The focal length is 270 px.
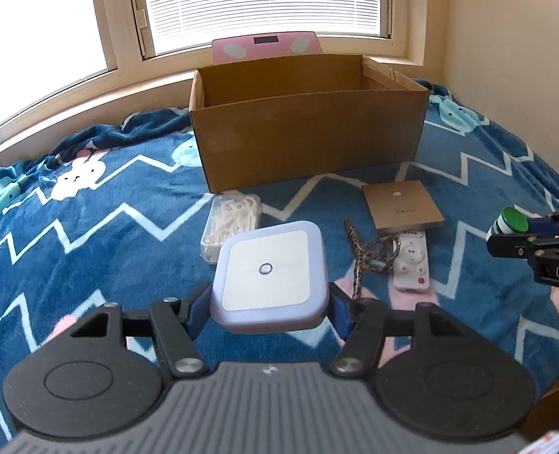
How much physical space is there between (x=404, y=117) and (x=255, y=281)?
1.119ft

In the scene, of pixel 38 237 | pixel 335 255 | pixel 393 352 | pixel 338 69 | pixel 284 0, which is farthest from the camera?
pixel 284 0

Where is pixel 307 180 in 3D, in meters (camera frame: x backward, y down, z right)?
(-0.383, -0.066, 0.040)

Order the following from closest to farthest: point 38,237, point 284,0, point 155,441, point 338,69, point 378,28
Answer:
point 155,441
point 38,237
point 338,69
point 284,0
point 378,28

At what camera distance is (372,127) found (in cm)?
34.9

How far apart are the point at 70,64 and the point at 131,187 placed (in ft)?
1.719

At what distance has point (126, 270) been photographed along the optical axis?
282mm

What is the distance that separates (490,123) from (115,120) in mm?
937

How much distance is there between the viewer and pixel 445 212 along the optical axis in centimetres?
32.4

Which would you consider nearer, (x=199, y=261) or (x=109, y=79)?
(x=199, y=261)

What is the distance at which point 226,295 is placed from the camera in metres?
0.138

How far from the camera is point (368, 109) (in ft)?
1.066

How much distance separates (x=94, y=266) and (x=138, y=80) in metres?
0.541

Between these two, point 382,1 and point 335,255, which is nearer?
point 335,255

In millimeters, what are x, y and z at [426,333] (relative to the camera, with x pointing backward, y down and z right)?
(-71, 33, 46)

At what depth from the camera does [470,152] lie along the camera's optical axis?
1.446 feet

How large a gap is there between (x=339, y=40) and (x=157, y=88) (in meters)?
0.500

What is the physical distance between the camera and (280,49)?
0.548m

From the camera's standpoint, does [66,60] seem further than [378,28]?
No

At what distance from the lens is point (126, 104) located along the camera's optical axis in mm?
528

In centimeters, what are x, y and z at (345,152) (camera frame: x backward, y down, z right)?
(-37.1, -10.6, 9.4)

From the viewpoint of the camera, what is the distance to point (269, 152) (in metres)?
0.346

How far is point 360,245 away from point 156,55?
2.237 feet
